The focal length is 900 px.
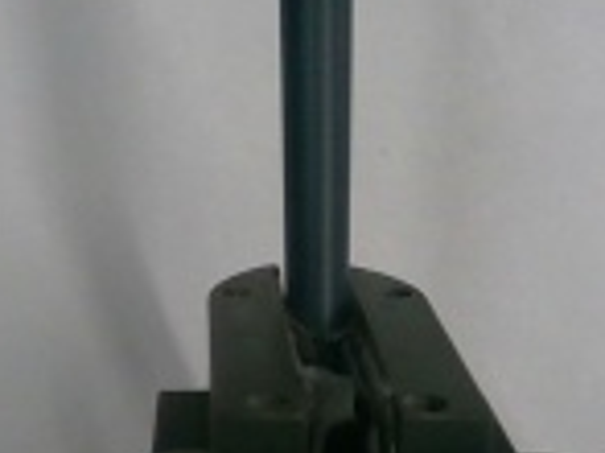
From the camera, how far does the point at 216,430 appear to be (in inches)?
2.92

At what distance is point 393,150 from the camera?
0.539 feet

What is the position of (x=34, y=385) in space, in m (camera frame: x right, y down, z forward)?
(-0.042, 0.025, 0.135)

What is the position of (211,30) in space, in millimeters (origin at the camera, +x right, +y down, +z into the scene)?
(-17, -35, 163)

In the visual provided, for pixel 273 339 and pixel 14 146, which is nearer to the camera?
pixel 273 339

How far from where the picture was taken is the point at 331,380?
8.7 cm

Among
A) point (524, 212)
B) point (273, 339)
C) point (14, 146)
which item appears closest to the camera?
point (273, 339)

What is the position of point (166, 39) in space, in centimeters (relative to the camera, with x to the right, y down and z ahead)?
(-2.4, -3.3, 16.0)

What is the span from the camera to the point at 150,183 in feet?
0.494

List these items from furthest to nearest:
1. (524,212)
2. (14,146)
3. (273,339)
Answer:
1. (524,212)
2. (14,146)
3. (273,339)

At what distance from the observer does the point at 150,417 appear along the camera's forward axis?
13.7 centimetres

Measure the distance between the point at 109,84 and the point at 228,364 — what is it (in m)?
0.085

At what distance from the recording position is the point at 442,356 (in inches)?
3.35

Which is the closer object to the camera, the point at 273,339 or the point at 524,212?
the point at 273,339

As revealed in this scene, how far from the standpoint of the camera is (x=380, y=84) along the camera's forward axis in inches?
6.62

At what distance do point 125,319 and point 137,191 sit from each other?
22 millimetres

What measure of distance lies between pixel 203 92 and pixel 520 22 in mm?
65

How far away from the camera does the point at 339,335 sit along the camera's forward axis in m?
0.093

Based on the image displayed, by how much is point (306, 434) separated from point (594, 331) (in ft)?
0.335

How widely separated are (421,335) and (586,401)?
82mm

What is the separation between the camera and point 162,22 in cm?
16.1

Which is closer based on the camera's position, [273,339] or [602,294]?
[273,339]
